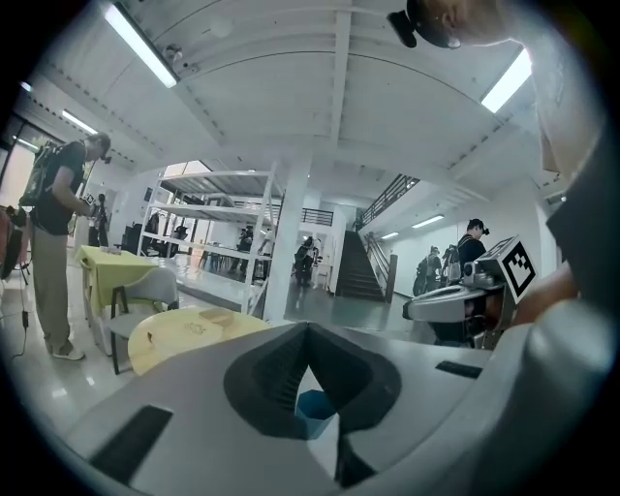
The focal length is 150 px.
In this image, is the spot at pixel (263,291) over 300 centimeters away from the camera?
No.
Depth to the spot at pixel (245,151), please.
Close to 206.7 centimeters.
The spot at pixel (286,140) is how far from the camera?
Maybe 193.9 centimeters.
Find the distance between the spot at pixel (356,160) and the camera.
I'd estimate 188.6 centimeters.
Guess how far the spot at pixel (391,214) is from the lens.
394.6 centimeters or so.
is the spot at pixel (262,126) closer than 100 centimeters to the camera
No.
